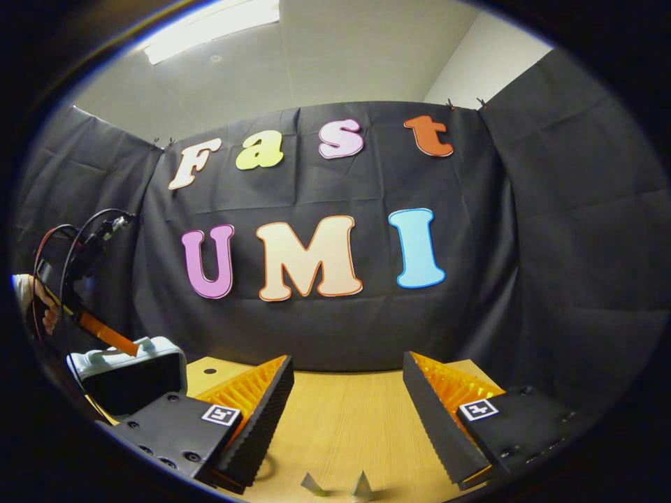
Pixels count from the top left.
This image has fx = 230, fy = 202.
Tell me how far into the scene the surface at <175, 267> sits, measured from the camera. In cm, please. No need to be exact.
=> 78 cm
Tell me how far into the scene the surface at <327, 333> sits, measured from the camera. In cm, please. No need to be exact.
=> 71 cm
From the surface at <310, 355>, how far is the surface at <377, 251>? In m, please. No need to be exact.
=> 0.48 m
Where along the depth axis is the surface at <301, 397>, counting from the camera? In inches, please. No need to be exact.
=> 21 in
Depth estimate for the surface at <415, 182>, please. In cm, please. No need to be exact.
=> 77 cm
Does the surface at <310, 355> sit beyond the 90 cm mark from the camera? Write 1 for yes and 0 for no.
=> 0
